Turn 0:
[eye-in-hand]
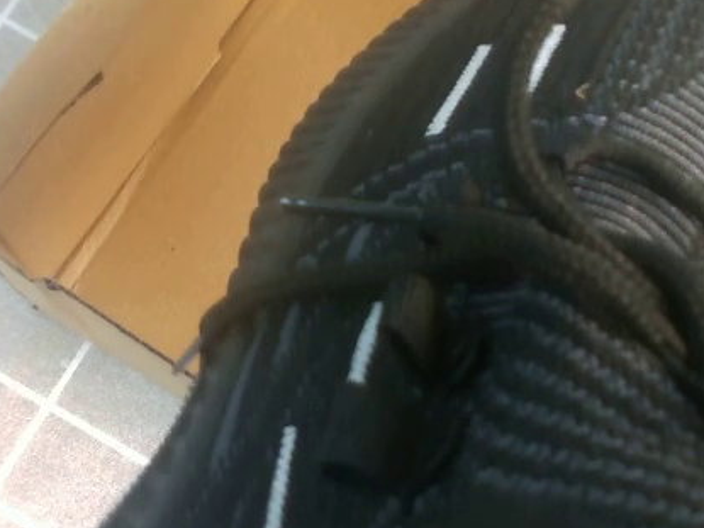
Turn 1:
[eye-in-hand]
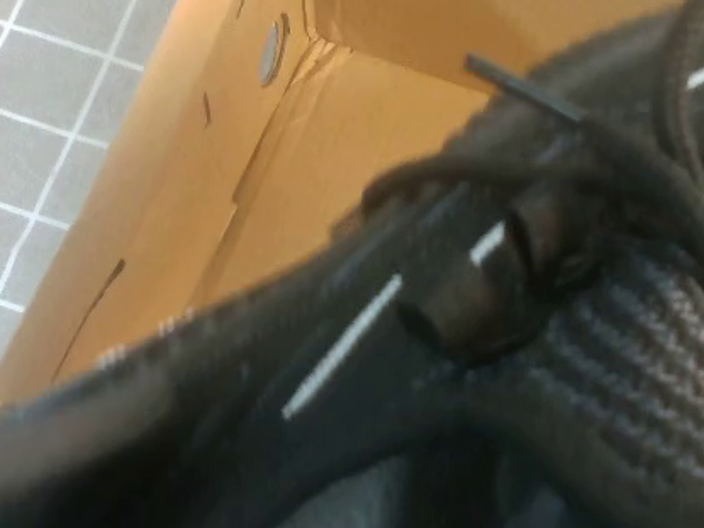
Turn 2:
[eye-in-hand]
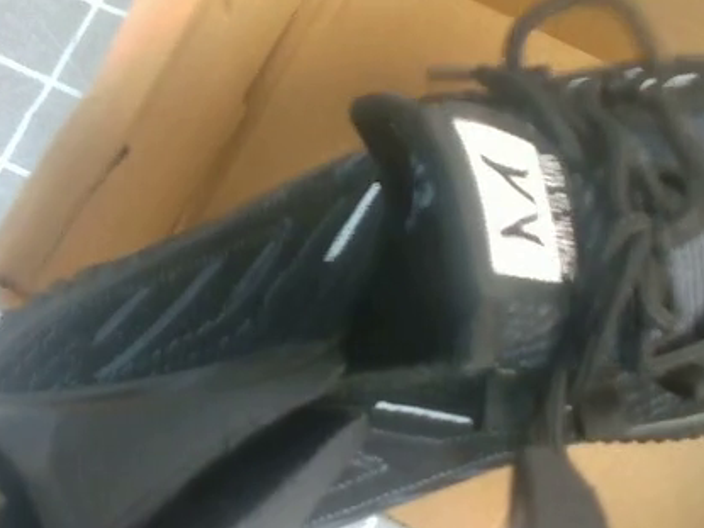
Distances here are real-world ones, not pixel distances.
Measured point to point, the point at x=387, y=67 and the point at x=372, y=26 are 1.8 cm apart.
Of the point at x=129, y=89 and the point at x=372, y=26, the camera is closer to the point at x=129, y=89.
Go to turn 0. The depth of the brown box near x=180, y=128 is 38.3 cm.
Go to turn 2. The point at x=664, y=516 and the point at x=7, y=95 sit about 36.6 cm from each other.
